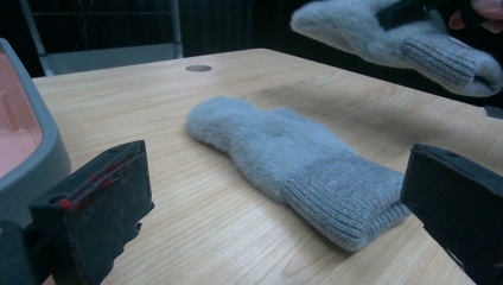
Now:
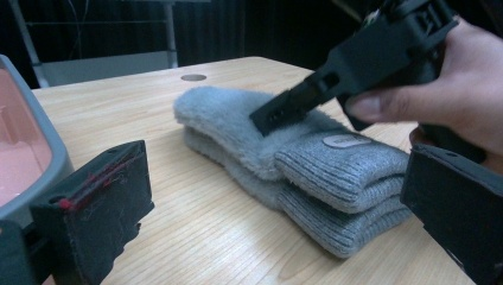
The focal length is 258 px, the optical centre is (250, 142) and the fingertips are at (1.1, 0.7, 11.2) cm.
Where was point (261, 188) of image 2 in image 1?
[265, 180]
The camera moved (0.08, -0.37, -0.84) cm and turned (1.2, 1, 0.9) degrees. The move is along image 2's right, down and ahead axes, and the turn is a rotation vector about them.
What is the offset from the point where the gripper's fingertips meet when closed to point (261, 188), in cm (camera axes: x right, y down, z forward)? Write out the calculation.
Same point in image 1: (265, 180)
Lens distortion: small
With the camera's turn undone = (265, 180) rotated by (-1.2, -1, -0.9) degrees = (261, 185)
Parallax in y = 185 − 188 = -3 px, too small to triangulate
Estimated depth ≈ 20.2 cm
Right of the camera = (x − centre x) × depth / focal length = (261 − 250) × 20.2 / 258 = 0.9 cm
Down from the camera = (y − centre y) × depth / focal length = (188 − 142) × 20.2 / 258 = 3.6 cm
Offset = (right, down, depth) − fingertips = (0.9, 3.6, 20.2) − (1.1, 0.7, 11.2) = (-0.2, 2.9, 9.0) cm
Would the fingertips close on that exact spot? no
